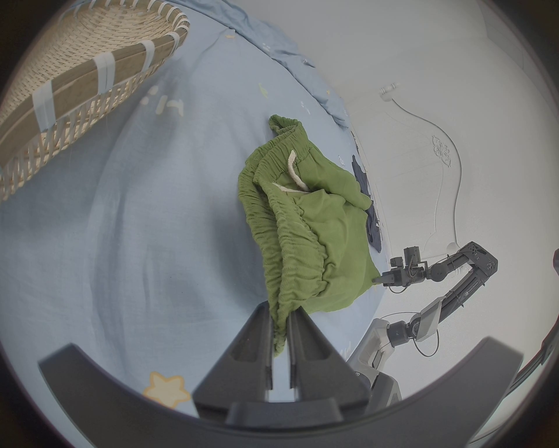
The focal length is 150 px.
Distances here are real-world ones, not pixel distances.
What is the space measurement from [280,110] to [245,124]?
0.142 m

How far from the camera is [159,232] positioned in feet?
0.299

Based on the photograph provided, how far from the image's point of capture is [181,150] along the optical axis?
0.366 ft

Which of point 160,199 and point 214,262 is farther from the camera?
point 214,262

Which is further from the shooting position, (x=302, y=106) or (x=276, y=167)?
(x=302, y=106)

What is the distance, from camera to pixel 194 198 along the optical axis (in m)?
0.116

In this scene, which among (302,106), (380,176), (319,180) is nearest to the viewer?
(319,180)

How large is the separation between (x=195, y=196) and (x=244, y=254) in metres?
0.069

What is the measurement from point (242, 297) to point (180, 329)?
6.0 centimetres

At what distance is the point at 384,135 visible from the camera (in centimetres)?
85.6

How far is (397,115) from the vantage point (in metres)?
0.777

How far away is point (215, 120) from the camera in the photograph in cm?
14.5

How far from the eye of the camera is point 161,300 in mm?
81

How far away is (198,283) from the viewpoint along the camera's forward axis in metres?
0.104

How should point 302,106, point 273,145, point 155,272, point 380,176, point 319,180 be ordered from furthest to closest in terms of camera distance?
point 380,176 > point 302,106 > point 319,180 > point 273,145 > point 155,272

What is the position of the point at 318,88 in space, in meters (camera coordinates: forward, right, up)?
(0.527, 0.173, 0.610)

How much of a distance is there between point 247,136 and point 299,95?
0.390 meters

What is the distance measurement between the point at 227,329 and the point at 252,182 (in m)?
0.136

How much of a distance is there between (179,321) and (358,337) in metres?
0.414

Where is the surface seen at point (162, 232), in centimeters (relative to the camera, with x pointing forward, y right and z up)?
(9.2, -8.5, -0.6)

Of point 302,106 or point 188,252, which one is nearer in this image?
point 188,252

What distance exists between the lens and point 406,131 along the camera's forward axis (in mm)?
742

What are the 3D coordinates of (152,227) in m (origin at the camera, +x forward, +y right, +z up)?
(0.088, -0.090, -0.002)
